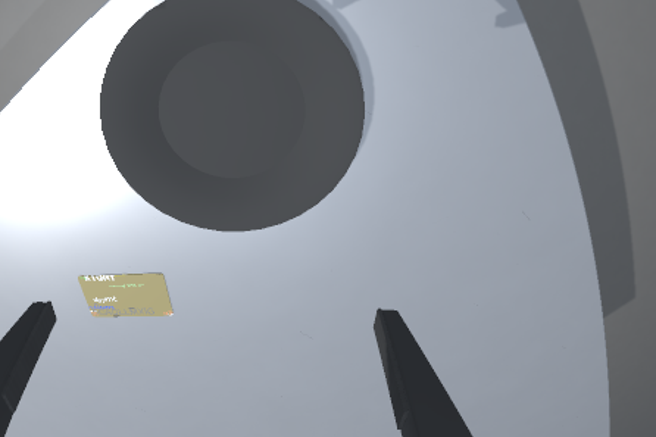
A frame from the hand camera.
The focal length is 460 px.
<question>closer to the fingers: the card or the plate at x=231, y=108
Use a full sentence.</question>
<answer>Comparing distances from the fingertips to the card and to the plate, the shorter one belongs to the plate.</answer>
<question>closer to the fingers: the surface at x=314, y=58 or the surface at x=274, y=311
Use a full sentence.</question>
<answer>Comparing distances from the fingertips to the surface at x=314, y=58 and to the surface at x=274, y=311, the shorter one belongs to the surface at x=314, y=58.</answer>
